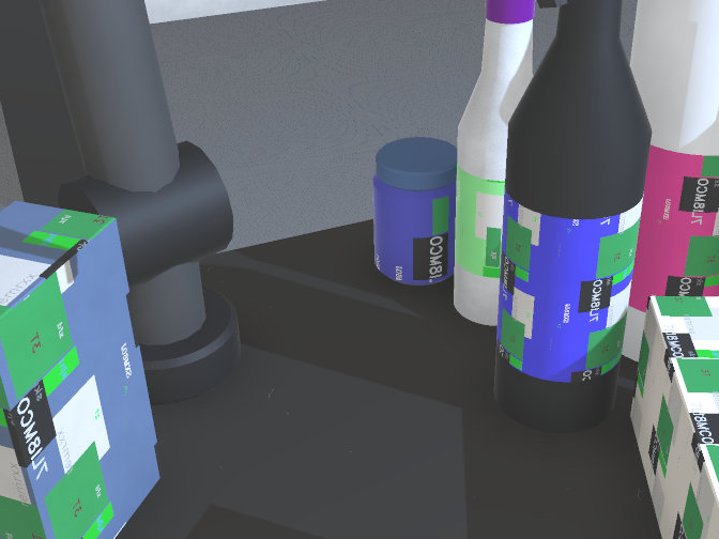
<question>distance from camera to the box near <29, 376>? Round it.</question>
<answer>about 45 cm</answer>
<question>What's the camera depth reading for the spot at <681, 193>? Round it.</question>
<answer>about 60 cm</answer>
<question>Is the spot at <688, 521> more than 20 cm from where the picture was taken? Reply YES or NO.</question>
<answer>YES</answer>
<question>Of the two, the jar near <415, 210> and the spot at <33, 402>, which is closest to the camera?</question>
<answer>the spot at <33, 402></answer>
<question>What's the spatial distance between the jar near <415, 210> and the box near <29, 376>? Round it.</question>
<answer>about 34 cm</answer>
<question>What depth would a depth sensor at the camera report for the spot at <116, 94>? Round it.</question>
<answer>about 57 cm</answer>
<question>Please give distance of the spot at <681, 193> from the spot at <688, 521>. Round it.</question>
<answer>about 20 cm</answer>
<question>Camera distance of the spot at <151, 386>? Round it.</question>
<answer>about 64 cm</answer>
